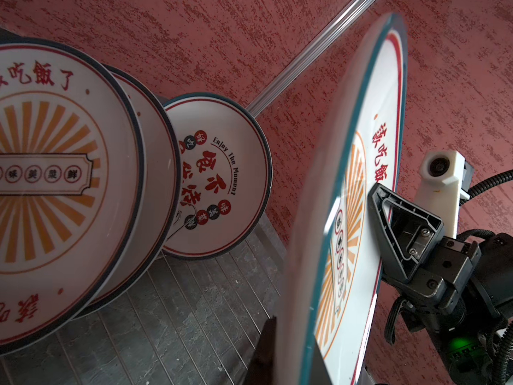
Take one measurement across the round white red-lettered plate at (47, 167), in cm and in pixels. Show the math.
Actual size ~ 17.0 cm
Edge pixels: (47, 41), (47, 334)
Size in pixels = 334 - 41 = 293 px
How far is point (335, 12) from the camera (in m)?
0.70
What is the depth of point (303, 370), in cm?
6.2
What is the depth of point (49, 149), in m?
0.16
